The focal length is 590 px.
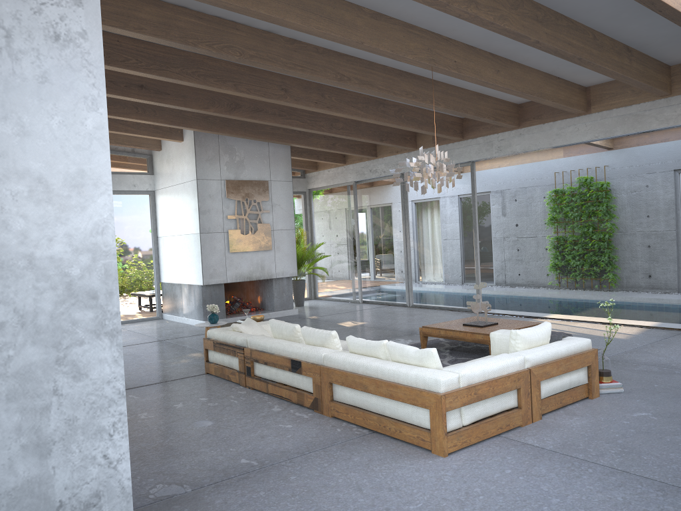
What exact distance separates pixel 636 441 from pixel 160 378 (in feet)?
16.1

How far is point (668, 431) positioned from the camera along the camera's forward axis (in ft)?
13.7

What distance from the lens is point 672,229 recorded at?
1192 centimetres

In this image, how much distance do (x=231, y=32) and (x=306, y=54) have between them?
39.1 inches

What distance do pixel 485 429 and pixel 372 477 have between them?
3.25ft

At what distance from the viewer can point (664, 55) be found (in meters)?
7.37

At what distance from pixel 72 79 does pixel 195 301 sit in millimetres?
9630

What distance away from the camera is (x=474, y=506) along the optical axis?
320 centimetres

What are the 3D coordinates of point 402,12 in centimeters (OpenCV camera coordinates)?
(66, -256, 622)

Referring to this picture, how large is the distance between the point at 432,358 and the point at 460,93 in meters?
5.59

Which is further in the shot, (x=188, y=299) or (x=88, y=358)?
(x=188, y=299)

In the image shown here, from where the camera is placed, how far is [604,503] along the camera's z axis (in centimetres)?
316

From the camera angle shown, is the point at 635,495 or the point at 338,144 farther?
the point at 338,144

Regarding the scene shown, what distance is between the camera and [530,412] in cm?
450

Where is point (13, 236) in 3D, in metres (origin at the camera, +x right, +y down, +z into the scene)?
(-0.89, -0.05, 1.61)

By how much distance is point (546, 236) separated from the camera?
14193 millimetres

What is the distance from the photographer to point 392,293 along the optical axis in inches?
494

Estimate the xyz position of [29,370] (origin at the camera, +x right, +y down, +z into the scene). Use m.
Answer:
(-0.86, 0.32, 1.63)

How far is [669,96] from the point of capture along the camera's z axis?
777 cm

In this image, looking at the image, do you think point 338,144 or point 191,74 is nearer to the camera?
point 191,74

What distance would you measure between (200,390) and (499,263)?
35.7 feet

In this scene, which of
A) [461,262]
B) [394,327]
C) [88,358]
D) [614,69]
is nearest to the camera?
[88,358]

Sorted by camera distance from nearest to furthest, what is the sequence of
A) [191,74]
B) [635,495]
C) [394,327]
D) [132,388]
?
[635,495]
[132,388]
[191,74]
[394,327]
